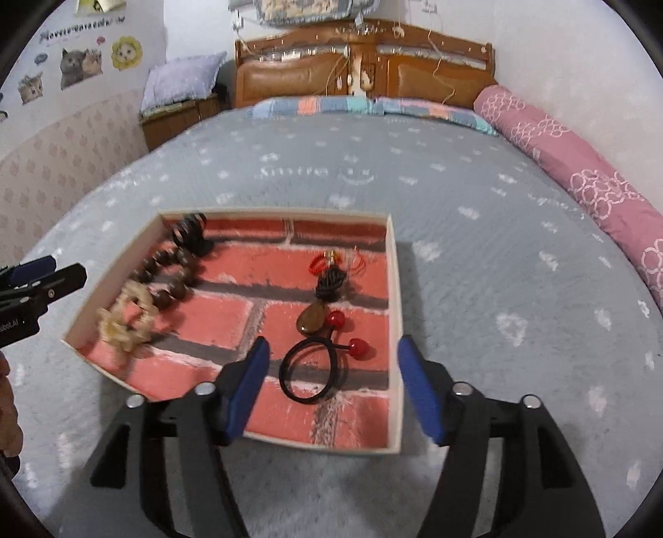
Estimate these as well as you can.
Q1. Which is nearer in depth, the spot at x=290, y=247 or the spot at x=486, y=369?
A1. the spot at x=486, y=369

Q2. Which is nearer in depth, the spot at x=491, y=170 or the spot at x=165, y=346?
A2. the spot at x=165, y=346

Q3. Which is nearer in depth, the spot at x=157, y=243 or the spot at x=219, y=362?
A3. the spot at x=219, y=362

Q4. What is the depth value of the spot at x=149, y=164 (centimetres)?
A4. 66.0 centimeters

Q5. What distance separates the spot at x=149, y=164 from the spot at x=486, y=369 (centimetres)?
A5. 101.5 centimeters

